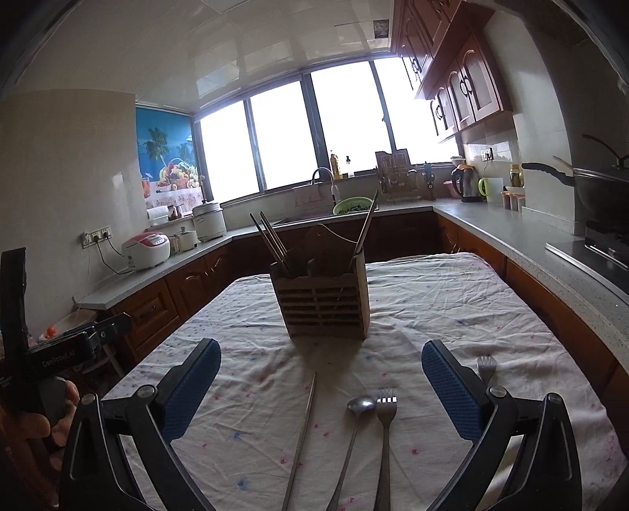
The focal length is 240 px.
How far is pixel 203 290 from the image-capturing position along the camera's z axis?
140.3 centimetres

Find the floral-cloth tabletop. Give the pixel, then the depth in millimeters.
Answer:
[452,307], 401 millimeters

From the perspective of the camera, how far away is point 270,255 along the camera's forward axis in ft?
5.622

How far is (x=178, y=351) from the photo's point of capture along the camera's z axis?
1.412ft

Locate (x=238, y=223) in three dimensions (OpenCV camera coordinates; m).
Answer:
(-0.838, -0.470, 2.364)

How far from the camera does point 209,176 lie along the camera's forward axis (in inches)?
94.78

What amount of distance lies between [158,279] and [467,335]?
4.282ft

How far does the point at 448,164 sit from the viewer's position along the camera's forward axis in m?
1.771

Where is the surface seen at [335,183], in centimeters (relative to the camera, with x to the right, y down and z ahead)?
(13.1, -72.5, 196.0)

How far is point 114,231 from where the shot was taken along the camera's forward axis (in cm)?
120.8

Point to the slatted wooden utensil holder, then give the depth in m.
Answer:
(323,305), 0.386 m

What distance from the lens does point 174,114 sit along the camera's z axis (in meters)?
1.829

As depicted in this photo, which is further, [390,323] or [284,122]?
[284,122]

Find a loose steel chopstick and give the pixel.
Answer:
[302,436]

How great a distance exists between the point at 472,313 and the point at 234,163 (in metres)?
2.585

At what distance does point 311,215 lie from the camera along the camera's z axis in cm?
201.3

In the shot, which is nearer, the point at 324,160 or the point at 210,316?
the point at 210,316

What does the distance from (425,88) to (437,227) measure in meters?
1.118

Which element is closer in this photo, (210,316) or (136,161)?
(210,316)

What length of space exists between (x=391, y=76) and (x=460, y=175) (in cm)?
130.3
